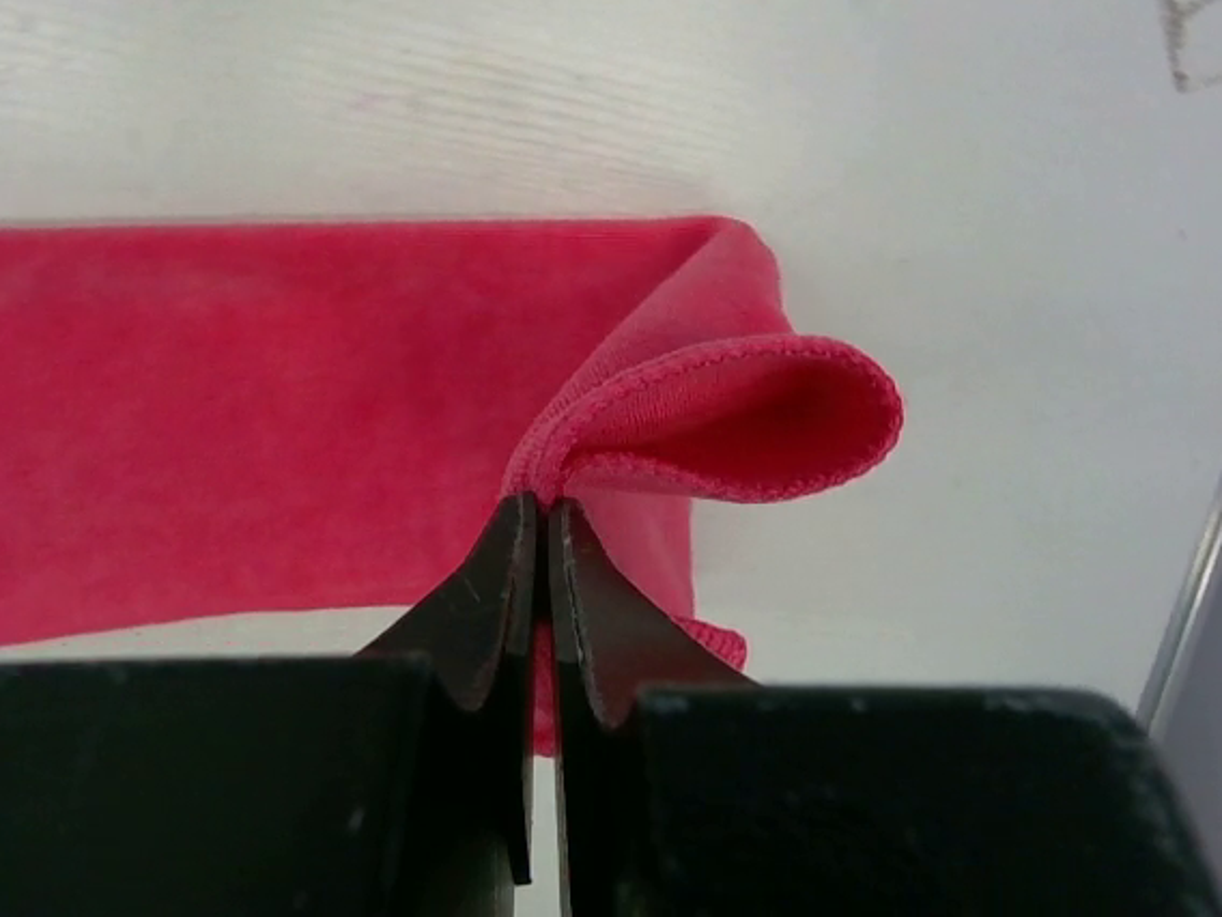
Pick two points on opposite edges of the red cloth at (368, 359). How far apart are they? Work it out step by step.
Real size ~ 13.6 cm
Edges: (366, 226), (374, 602)
Size in pixels = sqrt((374 - 366)**2 + (602 - 226)**2) = 376 px
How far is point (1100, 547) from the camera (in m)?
0.372
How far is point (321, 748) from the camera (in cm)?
3.2
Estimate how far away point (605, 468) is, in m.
0.156
